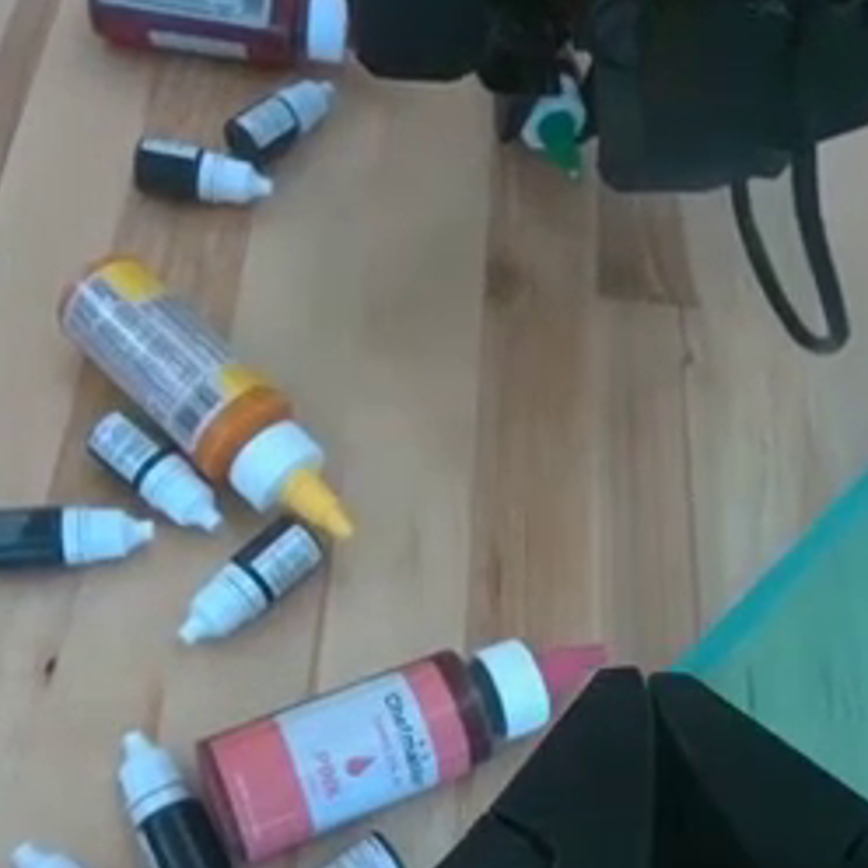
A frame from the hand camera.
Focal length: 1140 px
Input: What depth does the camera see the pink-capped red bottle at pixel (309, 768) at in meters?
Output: 0.300 metres
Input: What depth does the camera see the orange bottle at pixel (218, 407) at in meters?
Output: 0.345 metres
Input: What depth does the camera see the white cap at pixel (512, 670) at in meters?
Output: 0.326 metres
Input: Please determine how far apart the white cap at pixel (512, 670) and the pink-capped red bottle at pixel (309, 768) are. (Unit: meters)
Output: 0.063 metres
